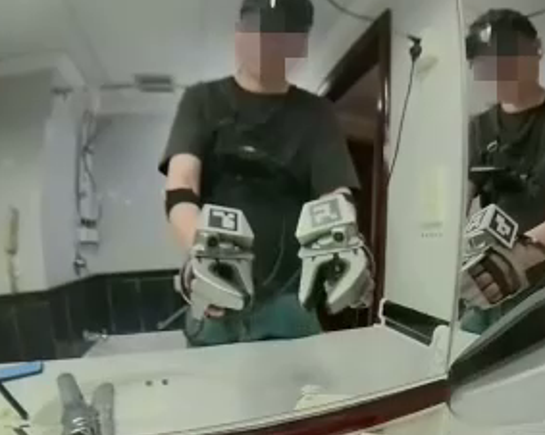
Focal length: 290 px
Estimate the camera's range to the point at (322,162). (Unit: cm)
83.8 centimetres.
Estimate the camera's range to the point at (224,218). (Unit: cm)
51.8 centimetres.
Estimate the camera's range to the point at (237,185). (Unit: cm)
84.8 centimetres.
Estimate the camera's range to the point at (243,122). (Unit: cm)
84.1 centimetres.
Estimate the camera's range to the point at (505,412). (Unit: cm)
7.6 centimetres.
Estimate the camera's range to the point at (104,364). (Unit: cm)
72.8 centimetres.
